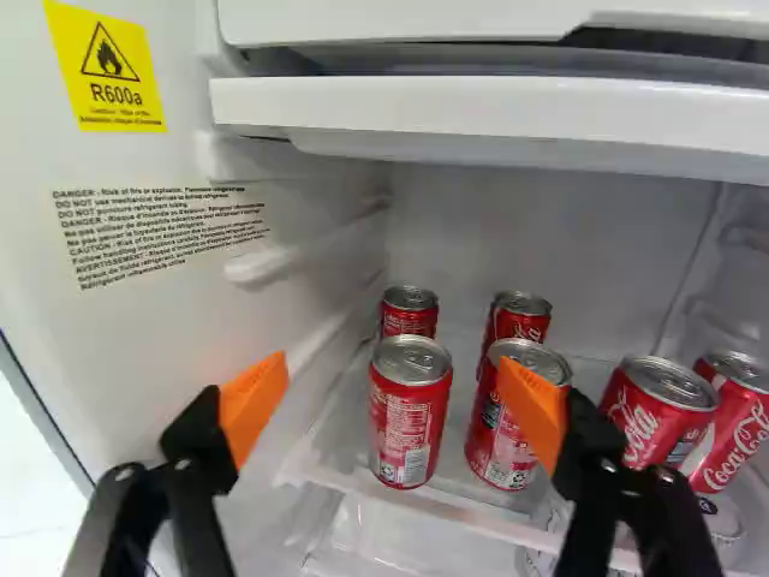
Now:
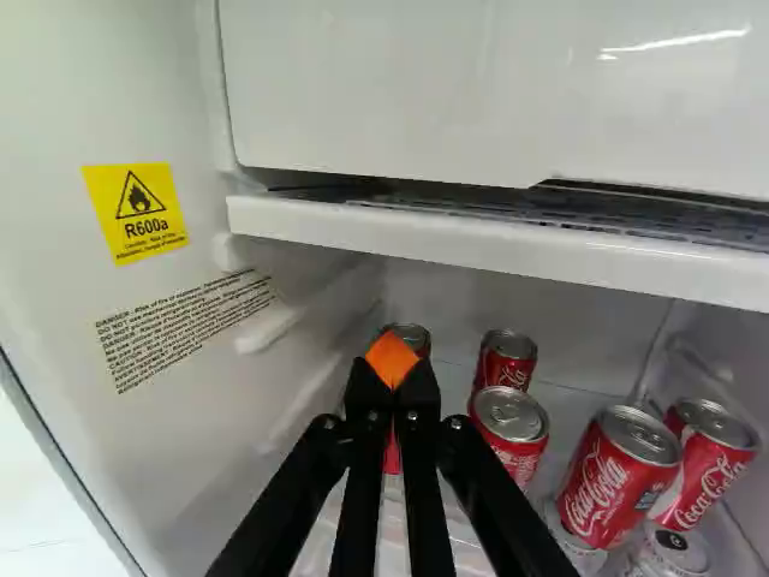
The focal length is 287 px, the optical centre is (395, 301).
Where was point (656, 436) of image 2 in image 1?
[687, 383]
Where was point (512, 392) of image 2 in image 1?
[528, 345]
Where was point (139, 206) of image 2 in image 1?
[109, 67]
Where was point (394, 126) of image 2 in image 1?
out of view
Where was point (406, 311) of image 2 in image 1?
[411, 280]
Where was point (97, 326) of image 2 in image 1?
[55, 197]
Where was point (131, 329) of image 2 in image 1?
[97, 214]
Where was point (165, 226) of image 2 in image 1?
[138, 101]
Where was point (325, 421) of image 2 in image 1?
moved
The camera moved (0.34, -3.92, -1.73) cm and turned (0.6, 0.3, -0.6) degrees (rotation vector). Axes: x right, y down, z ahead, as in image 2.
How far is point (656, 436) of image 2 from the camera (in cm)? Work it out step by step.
Same point in image 1: (687, 383)
Lens distortion: small
Without the rotation = (687, 383) rotated by (-0.6, -0.3, 0.6) degrees = (684, 389)
Parallax in y = 389 - 436 = -47 px
Pixels from centre = 389 - 301 = 88 px
Depth = (focal length * move down - pixels from centre * move ahead) / parallax = (287 * (-3.92) - 88 * (-1.73)) / (-47) = (-1125.04 - (-152.24)) / (-47) = -972.8 / (-47) = 20.7 cm
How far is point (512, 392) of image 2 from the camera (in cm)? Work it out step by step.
Same point in image 1: (528, 345)
Lens distortion: small
Without the rotation = (528, 345) rotated by (-0.6, -0.3, 0.6) degrees = (526, 349)
Parallax in y = 349 - 392 = -43 px
Pixels from centre = 349 - 301 = 48 px
Depth = (focal length * move down - pixels from centre * move ahead) / parallax = (287 * (-3.92) - 48 * (-1.73)) / (-43) = (-1125.04 - (-83.04)) / (-43) = -1042 / (-43) = 24.2 cm
